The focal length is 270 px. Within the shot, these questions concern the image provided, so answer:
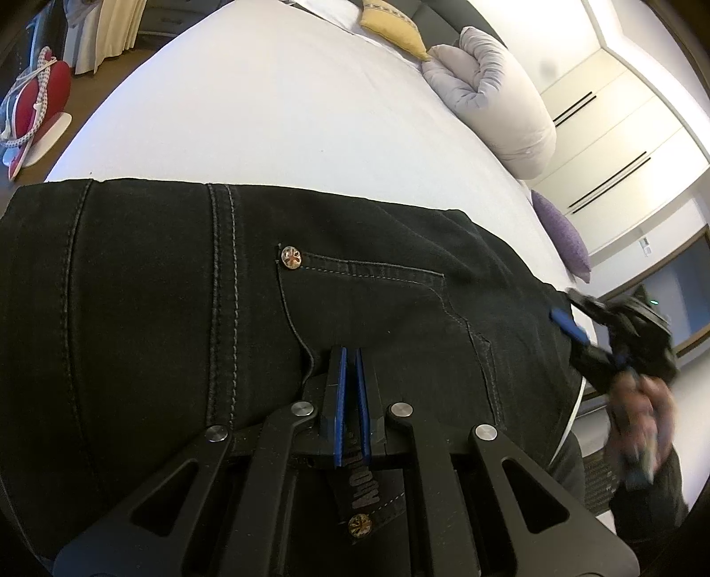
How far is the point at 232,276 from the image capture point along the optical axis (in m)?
0.112

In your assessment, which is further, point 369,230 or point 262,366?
point 369,230

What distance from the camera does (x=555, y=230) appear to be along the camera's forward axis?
2.591ft

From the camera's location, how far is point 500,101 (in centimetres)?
61.8

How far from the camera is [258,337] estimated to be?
0.110 m

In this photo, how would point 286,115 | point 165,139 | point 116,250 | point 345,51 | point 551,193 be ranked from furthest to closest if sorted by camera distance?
point 551,193, point 345,51, point 286,115, point 165,139, point 116,250

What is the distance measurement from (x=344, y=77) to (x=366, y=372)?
47.2 cm

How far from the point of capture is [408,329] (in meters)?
0.156

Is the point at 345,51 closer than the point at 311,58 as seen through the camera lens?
No

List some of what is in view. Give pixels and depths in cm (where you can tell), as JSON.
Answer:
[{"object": "white bed", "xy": [266, 111], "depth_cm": 21.0}, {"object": "metal rivet", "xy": [291, 257], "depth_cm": 13.3}, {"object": "red bag", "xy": [40, 97]}]

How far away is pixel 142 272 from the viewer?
0.089m

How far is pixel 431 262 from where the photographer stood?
0.186 metres

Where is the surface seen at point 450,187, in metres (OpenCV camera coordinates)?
(0.145, -0.143, 0.353)

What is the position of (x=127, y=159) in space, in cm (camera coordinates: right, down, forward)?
(-13.8, -8.1, 11.7)

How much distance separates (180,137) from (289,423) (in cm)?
19.2

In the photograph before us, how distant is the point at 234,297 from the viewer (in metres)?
0.109

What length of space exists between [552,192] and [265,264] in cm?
282.0

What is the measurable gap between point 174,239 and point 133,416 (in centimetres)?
7.5
